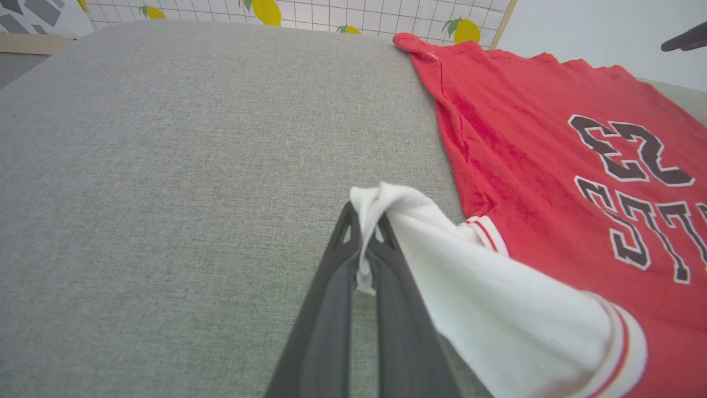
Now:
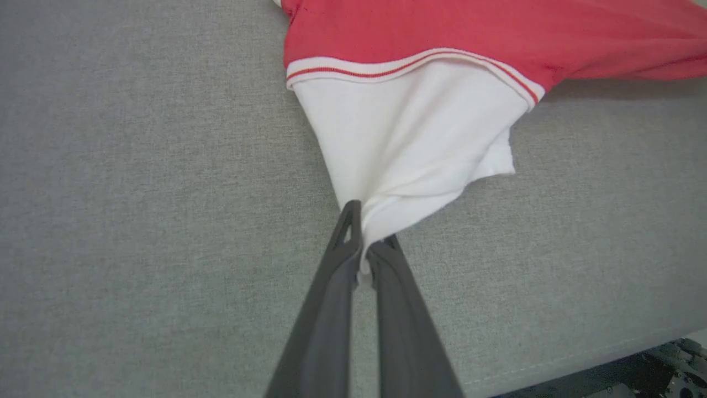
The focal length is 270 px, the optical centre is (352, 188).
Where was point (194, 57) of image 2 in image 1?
[197, 151]
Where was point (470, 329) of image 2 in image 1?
out of view
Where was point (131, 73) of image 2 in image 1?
[132, 157]
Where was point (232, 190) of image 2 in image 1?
[177, 304]
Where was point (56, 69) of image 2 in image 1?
[68, 142]
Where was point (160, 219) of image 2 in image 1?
[83, 325]
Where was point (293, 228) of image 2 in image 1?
[234, 374]
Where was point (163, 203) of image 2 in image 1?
[95, 305]
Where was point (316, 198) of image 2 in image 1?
[274, 335]
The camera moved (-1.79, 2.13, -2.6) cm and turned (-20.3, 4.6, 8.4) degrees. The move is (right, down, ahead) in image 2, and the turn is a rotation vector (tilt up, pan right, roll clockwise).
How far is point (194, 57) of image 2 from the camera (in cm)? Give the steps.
Same point in image 1: (197, 151)
Lens distortion: small
Corrected for the turn = (197, 151) rotated by (20.3, -4.6, -8.4) degrees = (135, 69)
Disparity in x = 135 - 194 = -59 px
Pixels from centre = 135 - 352 = -217 px
Depth = (focal length * move right - pixels from centre * move ahead) / disparity = (270 * (-1.79) - (-217) * (-2.6)) / (-59) = (-483.3 - 564.2) / (-59) = -1047.5 / (-59) = 17.8 cm
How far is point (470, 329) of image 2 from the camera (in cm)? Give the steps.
Same point in image 1: out of view, so can't triangulate
Estimated depth ~ 16.0 cm
